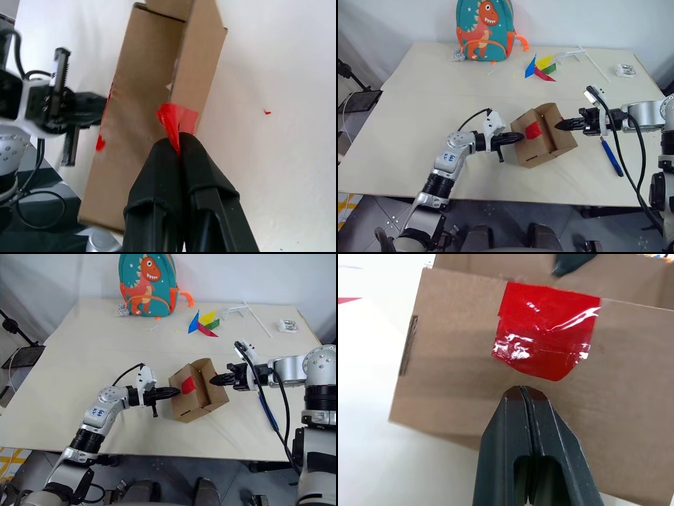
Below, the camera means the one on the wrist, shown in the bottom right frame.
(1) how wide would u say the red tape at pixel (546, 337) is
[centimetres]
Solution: Looks like 4.3 centimetres.
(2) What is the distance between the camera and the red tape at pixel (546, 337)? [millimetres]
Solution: Maybe 93 millimetres.
